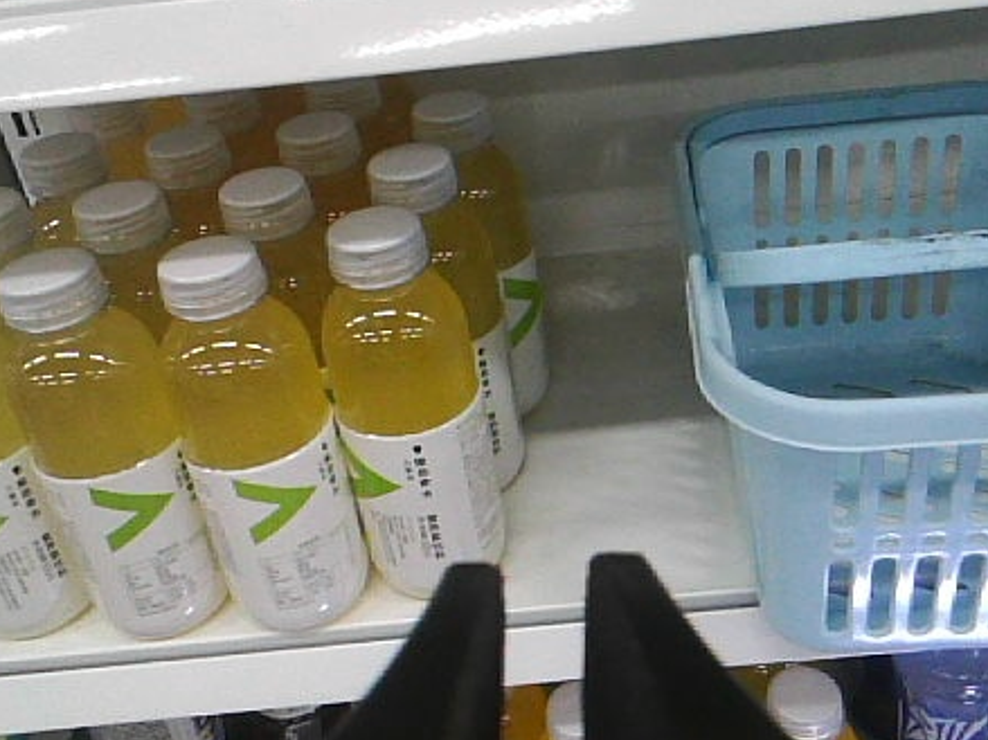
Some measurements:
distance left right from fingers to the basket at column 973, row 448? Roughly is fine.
My estimate is 16 cm right.
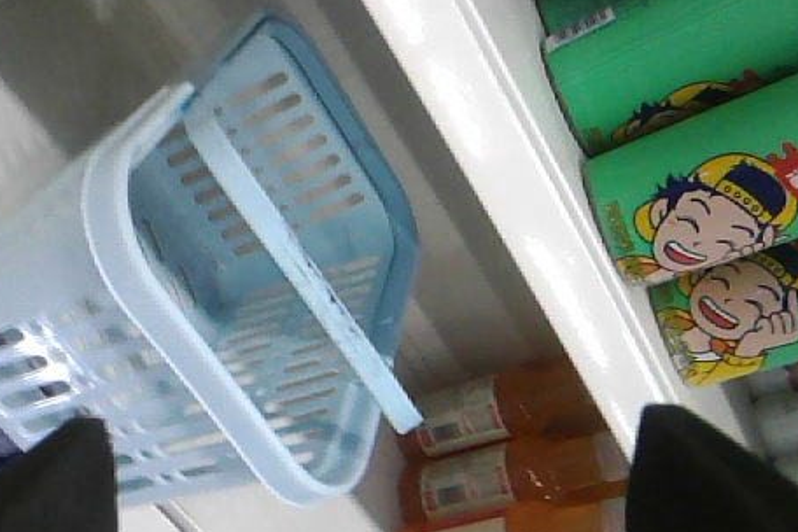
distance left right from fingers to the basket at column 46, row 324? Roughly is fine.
My estimate is 14 cm left.
